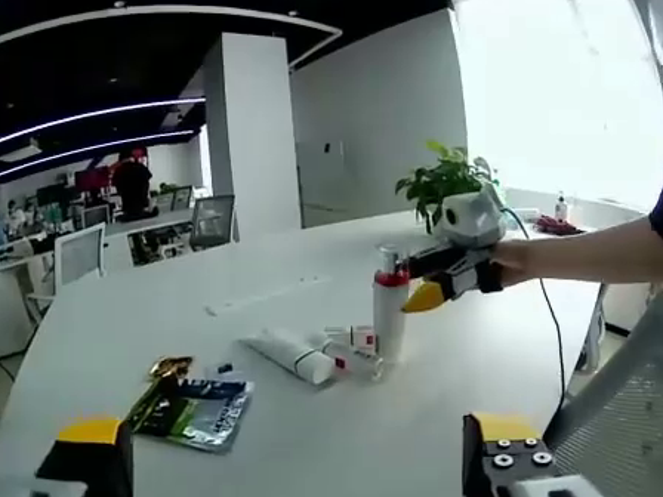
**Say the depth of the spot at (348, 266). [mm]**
841 millimetres

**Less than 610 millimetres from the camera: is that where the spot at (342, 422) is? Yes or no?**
yes

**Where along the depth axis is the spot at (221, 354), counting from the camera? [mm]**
447 millimetres

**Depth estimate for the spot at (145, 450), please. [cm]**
24.3 centimetres

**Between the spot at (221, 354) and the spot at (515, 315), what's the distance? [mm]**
531 millimetres

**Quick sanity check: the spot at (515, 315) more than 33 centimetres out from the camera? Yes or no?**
yes

